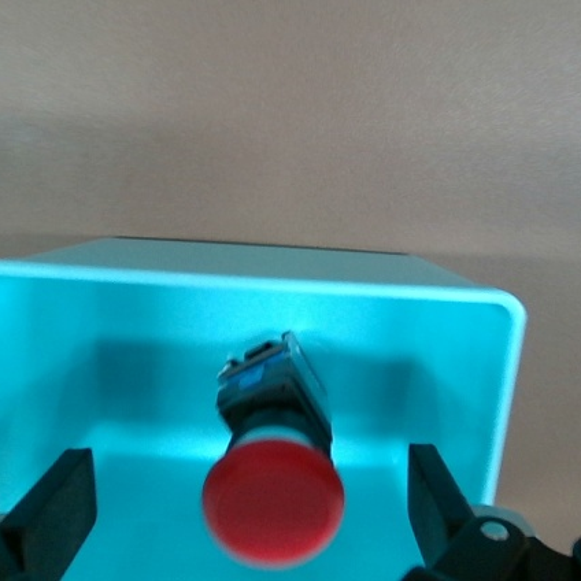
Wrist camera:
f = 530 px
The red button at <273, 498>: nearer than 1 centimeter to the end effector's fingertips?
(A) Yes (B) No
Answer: (B)
